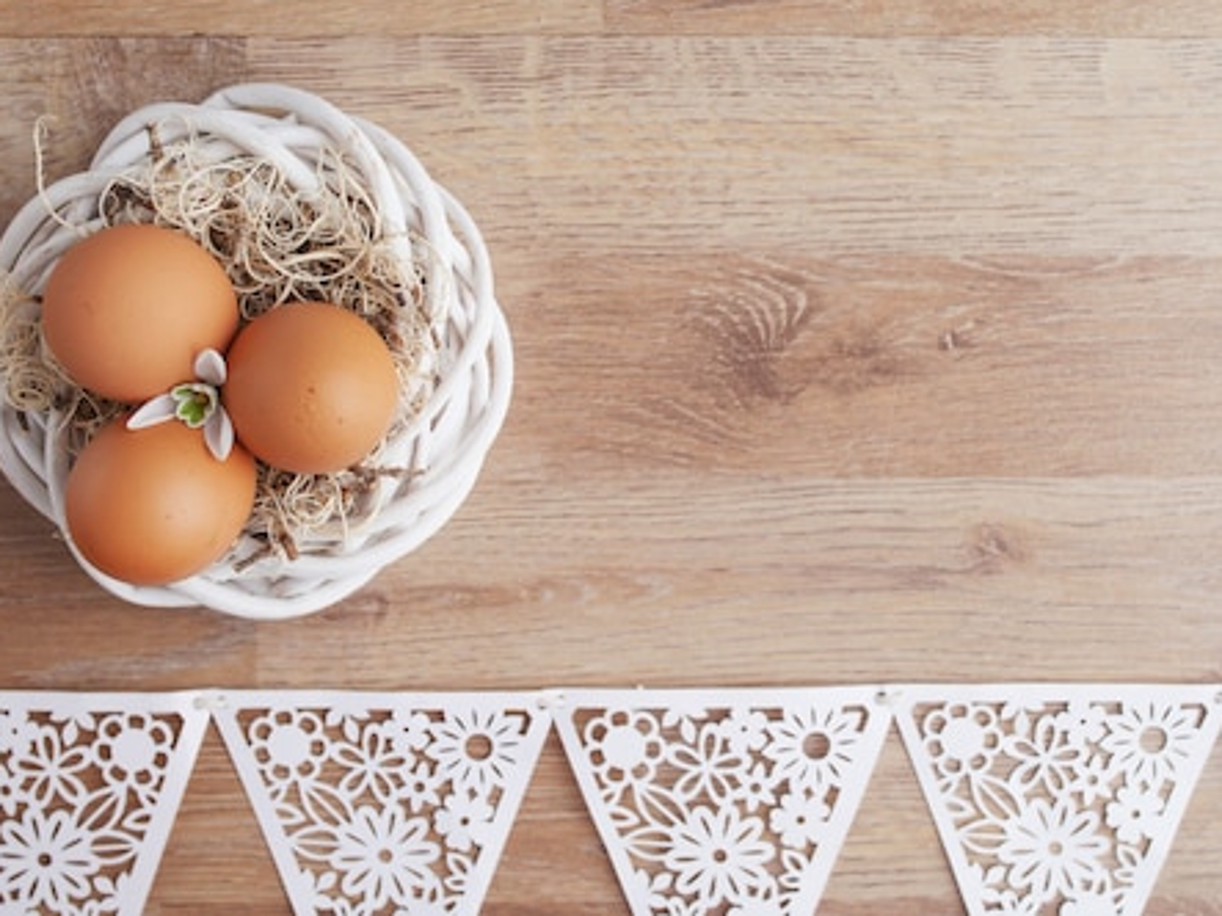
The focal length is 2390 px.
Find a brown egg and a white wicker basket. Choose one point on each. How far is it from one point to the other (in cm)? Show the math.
Brown egg: at (136, 310), depth ≈ 63.9 cm
White wicker basket: at (415, 451), depth ≈ 68.8 cm
Gap in the image plane ≈ 7.9 cm
Depth gap = 68.8 − 63.9 = 4.9 cm
Distance = √(gap in the image plane² + depth gap²) = √(7.9² + 4.9²) = 9.3 cm
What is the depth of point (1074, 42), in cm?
75.1
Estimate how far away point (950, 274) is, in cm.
75.4
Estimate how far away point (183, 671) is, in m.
0.753
